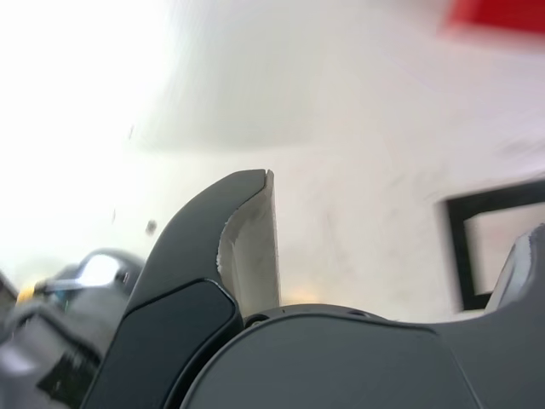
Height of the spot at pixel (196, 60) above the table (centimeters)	0.0
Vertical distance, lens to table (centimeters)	22.3
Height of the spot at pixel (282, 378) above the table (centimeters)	19.0
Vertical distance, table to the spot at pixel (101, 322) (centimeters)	5.3
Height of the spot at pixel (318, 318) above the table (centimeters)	17.8
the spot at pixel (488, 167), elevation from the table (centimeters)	0.0
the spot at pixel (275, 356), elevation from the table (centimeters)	18.7
